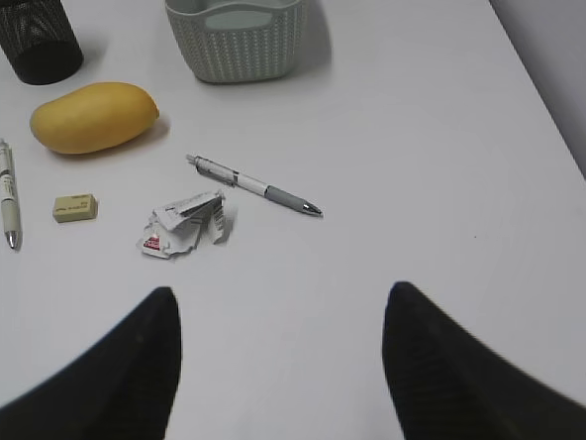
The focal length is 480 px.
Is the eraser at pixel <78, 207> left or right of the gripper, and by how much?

6.8 inches to the left

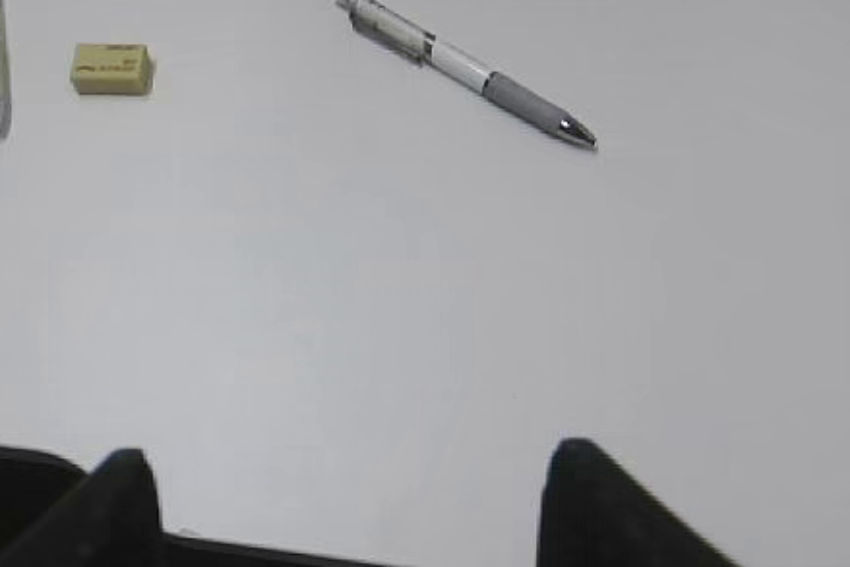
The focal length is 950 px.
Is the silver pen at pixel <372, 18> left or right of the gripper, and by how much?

0.6 inches to the right

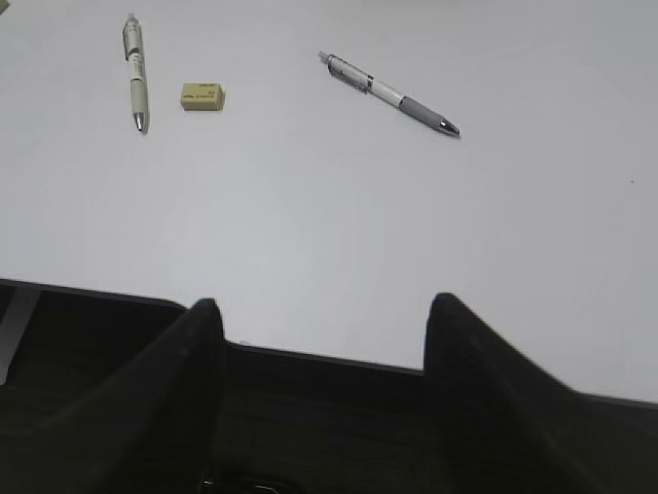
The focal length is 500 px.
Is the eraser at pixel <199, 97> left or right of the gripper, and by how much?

3.9 inches to the left

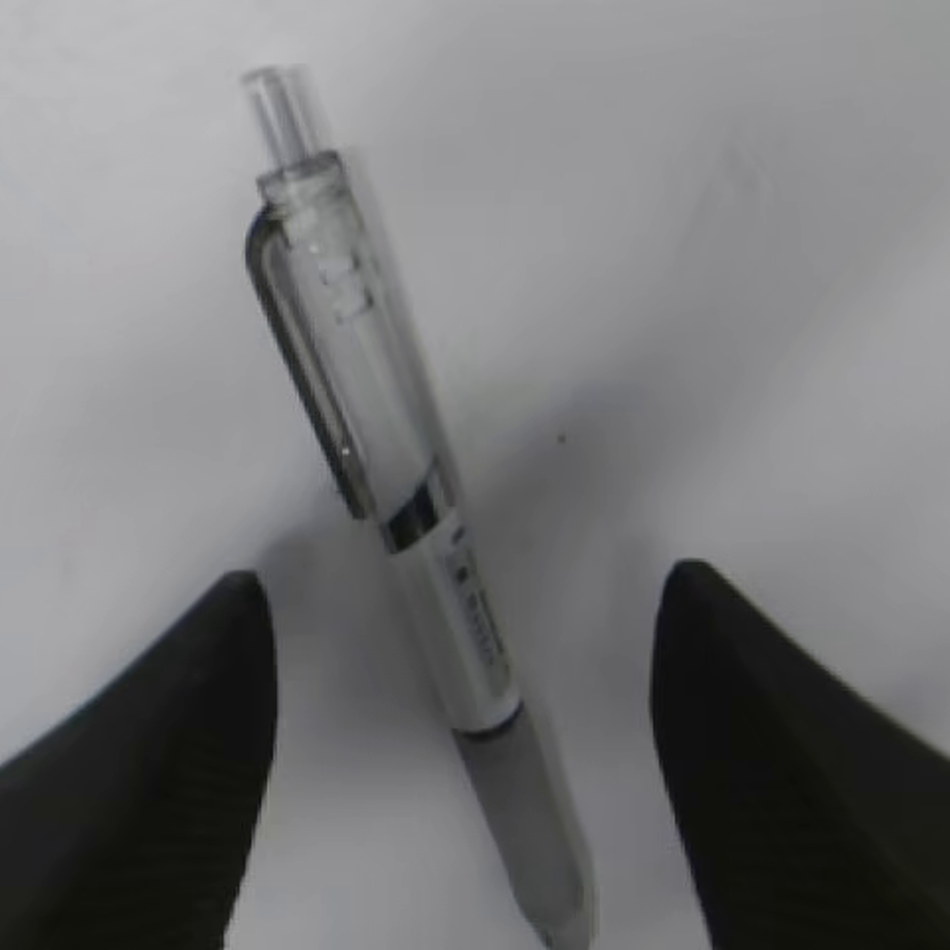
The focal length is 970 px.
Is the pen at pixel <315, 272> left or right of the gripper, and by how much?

0.7 inches to the left

